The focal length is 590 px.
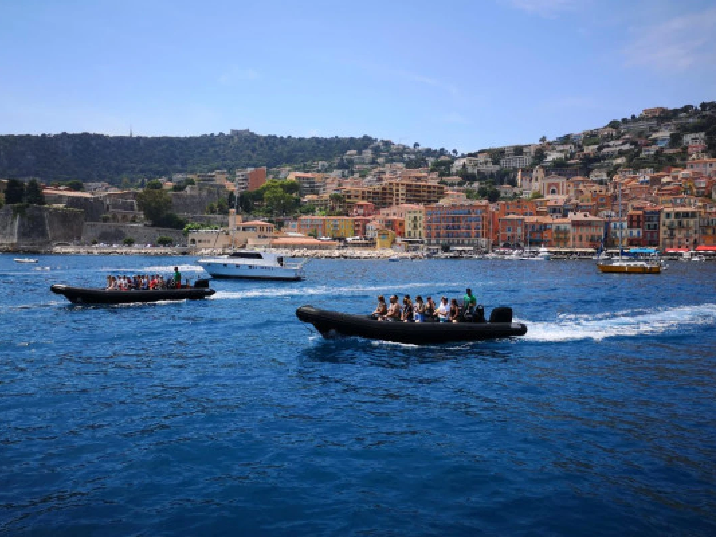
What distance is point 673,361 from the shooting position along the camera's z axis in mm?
18273

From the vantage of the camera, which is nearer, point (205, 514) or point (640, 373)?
point (205, 514)

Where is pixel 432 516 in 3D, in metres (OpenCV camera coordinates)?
(1.03, 3.42, 8.18)

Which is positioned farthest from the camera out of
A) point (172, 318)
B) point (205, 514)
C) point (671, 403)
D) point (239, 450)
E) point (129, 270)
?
point (129, 270)

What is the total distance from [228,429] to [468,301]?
11665 mm

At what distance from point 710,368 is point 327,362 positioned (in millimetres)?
11227

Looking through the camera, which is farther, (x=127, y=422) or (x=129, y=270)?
(x=129, y=270)

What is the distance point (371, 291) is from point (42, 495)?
34417mm

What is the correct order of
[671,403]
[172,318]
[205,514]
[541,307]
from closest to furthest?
[205,514]
[671,403]
[172,318]
[541,307]

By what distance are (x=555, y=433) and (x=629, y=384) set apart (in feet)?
16.5

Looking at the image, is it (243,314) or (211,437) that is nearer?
(211,437)

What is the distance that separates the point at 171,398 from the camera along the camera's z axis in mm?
13535

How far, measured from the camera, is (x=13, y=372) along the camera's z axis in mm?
16044

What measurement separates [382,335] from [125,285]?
57.6 feet

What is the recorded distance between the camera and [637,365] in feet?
57.9

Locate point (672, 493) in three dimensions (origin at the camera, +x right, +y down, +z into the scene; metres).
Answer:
(4.66, 3.34, 8.86)

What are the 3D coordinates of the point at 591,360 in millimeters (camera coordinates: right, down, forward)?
(7256, 2852, 18510)

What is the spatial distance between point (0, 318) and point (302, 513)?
77.9ft

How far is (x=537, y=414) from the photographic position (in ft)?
42.0

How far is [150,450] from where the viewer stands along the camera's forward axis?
10277 mm

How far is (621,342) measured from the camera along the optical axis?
2173 cm

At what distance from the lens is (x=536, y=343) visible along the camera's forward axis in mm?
21218

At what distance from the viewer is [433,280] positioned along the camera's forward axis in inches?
2211
